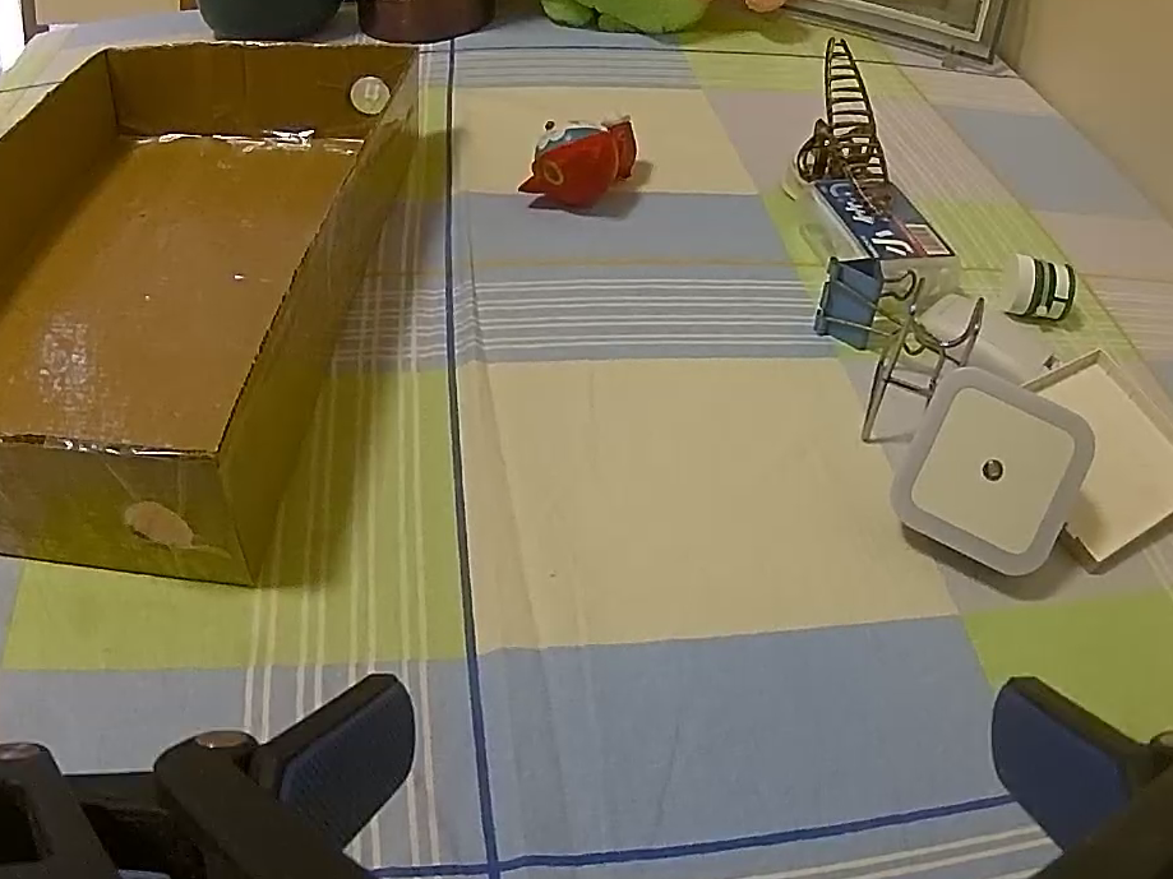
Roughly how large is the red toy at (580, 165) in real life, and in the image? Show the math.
Real size ≈ 4.4 cm
Edge pixels: (566, 206), (595, 127)
Apparent size = √((595 − 566)² + (206 − 127)²) = 84 px
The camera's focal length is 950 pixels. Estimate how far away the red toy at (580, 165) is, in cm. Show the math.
Distance from the camera = focal length × real size ÷ apparent size = 950 × 4.4 ÷ 84 = 49.8 cm
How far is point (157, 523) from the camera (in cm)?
28.0
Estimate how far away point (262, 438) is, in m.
0.307
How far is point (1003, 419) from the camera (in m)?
0.337
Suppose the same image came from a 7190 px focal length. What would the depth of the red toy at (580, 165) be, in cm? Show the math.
Distance from the camera = focal length × real size ÷ apparent size = 7190 × 4.4 ÷ 84 = 376.6 cm
